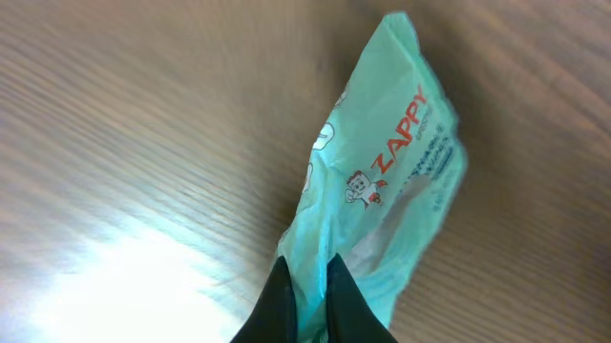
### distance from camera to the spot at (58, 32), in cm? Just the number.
13.8

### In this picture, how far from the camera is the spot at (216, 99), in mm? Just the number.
146

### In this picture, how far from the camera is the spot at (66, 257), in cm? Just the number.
13.4

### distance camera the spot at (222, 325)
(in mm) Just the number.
141

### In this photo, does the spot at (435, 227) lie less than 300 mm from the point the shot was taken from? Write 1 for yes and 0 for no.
1

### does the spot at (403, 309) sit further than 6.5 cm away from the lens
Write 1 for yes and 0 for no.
1

